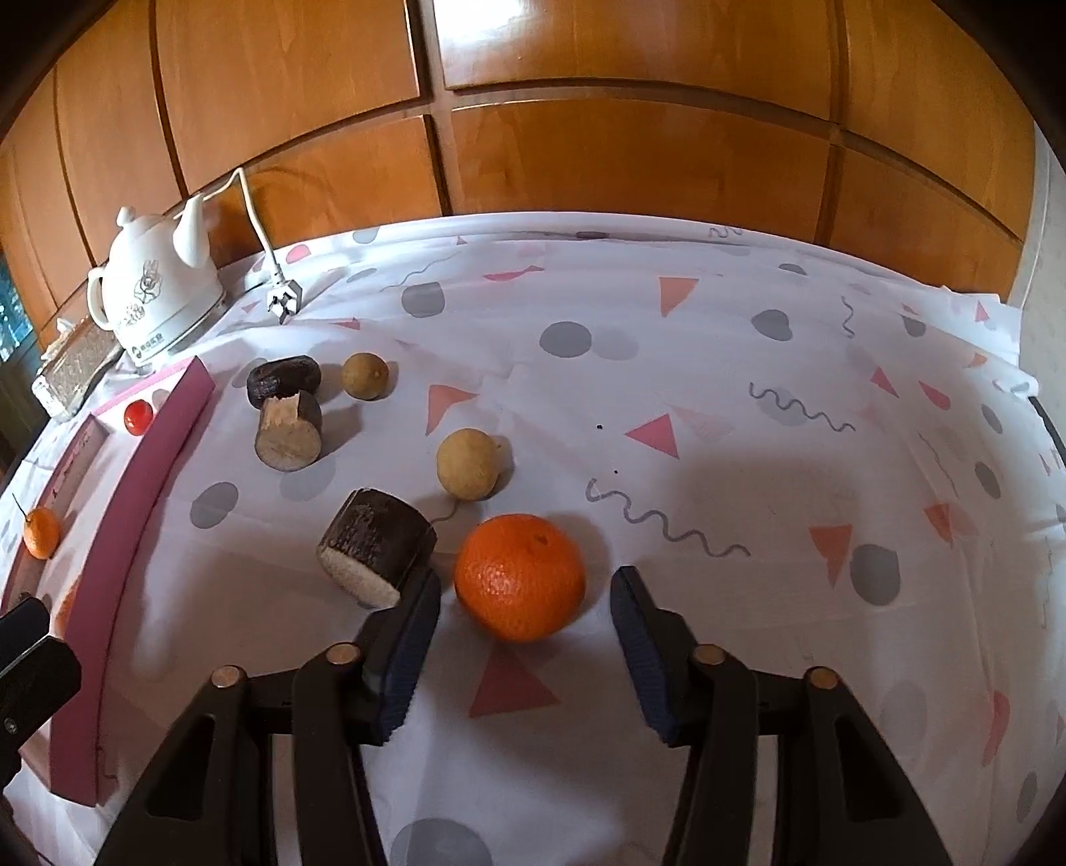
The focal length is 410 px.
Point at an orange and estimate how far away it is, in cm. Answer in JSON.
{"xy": [521, 575], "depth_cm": 10.6}
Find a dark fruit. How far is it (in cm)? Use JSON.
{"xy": [283, 378], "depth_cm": 18.9}
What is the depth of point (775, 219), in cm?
29.0
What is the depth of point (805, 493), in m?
0.148
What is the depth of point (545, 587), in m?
0.106
